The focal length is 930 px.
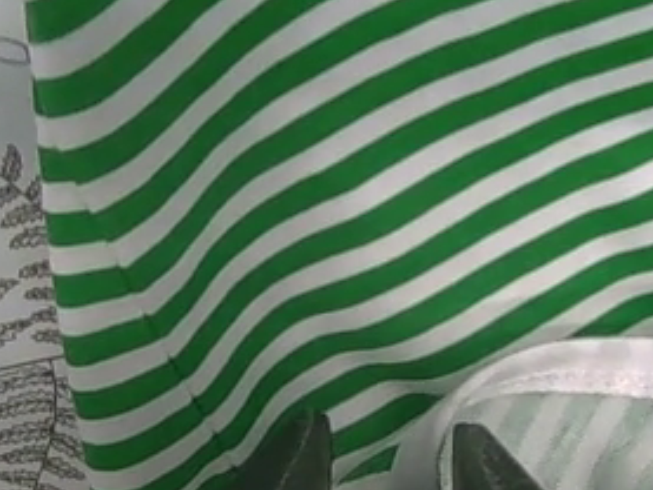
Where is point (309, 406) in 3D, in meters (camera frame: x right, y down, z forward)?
(-0.003, 0.027, 0.155)

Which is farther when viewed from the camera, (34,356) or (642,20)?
(34,356)

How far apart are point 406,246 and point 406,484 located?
1.54 inches

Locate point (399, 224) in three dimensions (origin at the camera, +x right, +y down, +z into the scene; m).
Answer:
(0.011, -0.003, 0.143)

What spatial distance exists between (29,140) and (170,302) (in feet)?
0.140

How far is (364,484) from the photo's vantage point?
0.154m

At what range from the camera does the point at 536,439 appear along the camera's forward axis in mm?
149

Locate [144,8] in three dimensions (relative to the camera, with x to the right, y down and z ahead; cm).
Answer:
(-2.2, -2.8, 11.7)

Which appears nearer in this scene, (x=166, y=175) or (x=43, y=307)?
(x=166, y=175)

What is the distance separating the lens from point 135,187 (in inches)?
5.13

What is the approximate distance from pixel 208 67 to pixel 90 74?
0.052 feet

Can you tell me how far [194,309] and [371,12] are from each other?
2.02 inches

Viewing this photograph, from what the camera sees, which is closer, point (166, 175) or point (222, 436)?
point (166, 175)

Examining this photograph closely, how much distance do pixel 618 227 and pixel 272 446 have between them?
6.4cm

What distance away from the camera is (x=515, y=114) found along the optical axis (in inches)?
5.48

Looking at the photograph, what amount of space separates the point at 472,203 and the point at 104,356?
60 millimetres

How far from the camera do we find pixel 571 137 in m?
0.141

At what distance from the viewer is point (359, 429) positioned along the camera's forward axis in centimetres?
15.4

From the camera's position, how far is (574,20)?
0.132 meters

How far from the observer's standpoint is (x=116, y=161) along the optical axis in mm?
127

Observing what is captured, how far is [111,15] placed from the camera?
0.379ft
